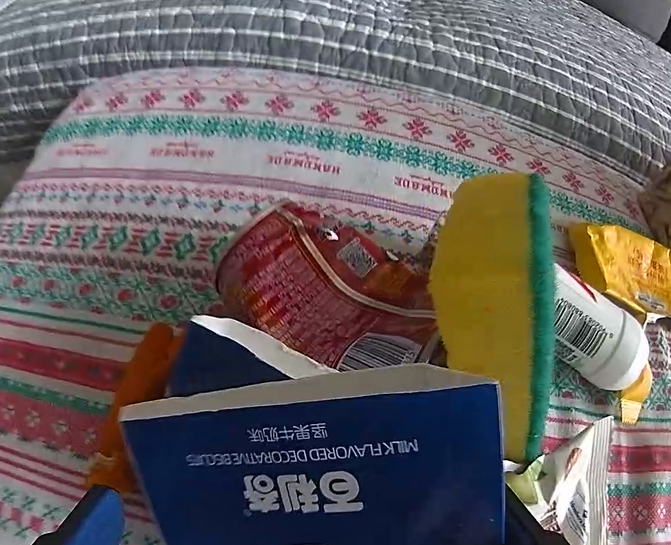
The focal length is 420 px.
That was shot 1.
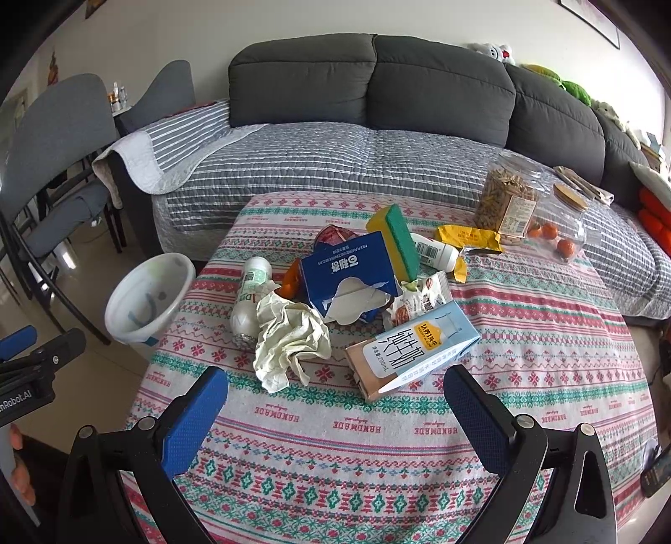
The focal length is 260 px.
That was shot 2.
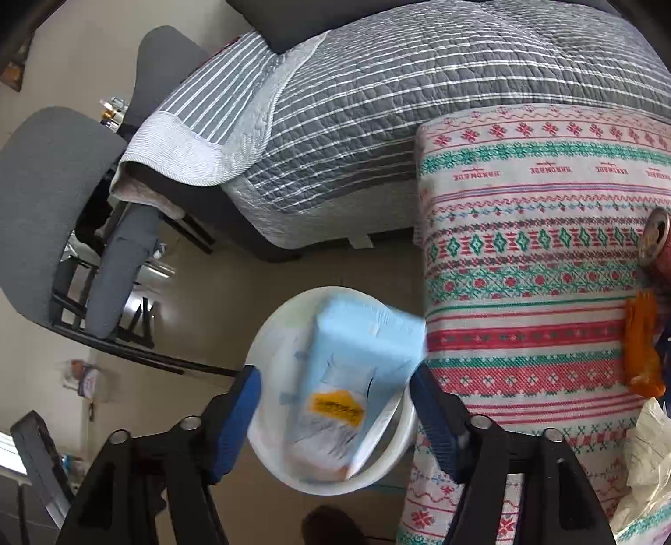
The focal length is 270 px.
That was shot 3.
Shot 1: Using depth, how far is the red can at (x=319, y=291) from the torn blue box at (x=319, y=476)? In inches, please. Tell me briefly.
Roughly 2.9 in.
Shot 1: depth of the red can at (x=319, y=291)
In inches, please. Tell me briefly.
The red can at (x=319, y=291) sits about 5.6 in away.
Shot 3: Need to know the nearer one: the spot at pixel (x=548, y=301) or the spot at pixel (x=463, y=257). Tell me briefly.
The spot at pixel (x=548, y=301) is the nearer one.
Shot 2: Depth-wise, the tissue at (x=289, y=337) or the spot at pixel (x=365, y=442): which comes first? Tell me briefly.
Looks like the spot at pixel (x=365, y=442).
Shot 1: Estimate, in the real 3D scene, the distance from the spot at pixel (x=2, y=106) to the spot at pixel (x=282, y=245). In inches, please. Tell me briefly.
About 15.3 in apart.
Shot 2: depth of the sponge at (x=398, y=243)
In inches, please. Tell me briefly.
I'd say 10.6 in.
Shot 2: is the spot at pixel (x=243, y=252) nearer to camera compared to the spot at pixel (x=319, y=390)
No
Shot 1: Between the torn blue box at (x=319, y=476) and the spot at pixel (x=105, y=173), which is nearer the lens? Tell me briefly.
It's the torn blue box at (x=319, y=476).
